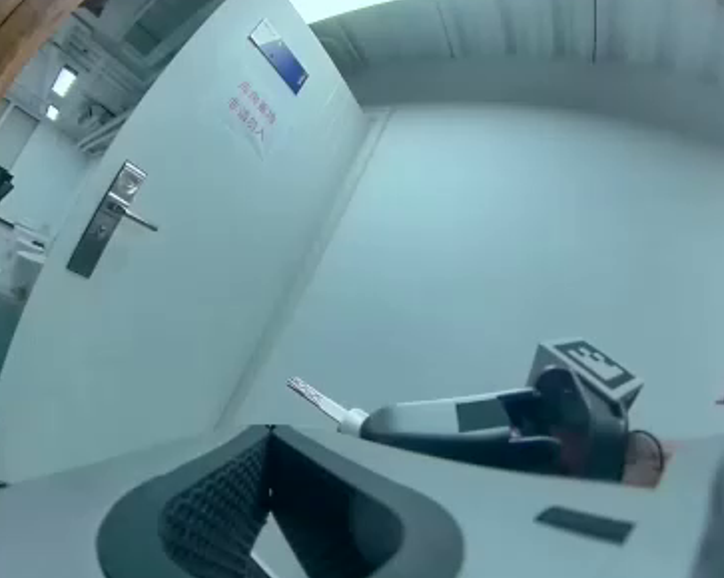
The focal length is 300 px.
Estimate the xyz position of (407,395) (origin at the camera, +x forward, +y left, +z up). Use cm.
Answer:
(102.4, -16.3, -35.5)

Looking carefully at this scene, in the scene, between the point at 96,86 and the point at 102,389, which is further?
the point at 96,86

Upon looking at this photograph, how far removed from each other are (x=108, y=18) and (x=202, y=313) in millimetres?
2552

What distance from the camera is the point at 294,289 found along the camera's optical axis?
1281mm

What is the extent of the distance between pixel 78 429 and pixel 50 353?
0.307 m

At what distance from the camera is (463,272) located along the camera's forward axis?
110.2cm

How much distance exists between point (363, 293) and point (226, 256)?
1.769ft

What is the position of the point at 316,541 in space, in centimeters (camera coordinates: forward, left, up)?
(8.1, 0.9, -8.1)

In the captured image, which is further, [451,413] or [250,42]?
[250,42]

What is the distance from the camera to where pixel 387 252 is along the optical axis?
1.212 meters

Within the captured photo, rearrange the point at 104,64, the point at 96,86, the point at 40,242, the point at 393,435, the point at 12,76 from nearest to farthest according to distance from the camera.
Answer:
the point at 393,435
the point at 12,76
the point at 104,64
the point at 96,86
the point at 40,242

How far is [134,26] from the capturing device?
1519 millimetres

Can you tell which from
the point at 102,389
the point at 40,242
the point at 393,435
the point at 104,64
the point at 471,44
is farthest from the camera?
the point at 40,242

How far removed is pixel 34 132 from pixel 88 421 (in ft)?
17.648

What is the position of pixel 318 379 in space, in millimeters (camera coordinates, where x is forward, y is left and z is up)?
(1123, 155, -347)

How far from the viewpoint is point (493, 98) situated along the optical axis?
1.279 m

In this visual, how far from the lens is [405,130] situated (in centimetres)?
137.3

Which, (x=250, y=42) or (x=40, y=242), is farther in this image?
(x=40, y=242)

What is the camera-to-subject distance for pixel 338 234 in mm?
1306

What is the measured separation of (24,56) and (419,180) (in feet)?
4.444

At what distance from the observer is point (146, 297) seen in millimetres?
749

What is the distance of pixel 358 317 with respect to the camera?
116.2 cm

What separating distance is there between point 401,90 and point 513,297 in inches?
46.48
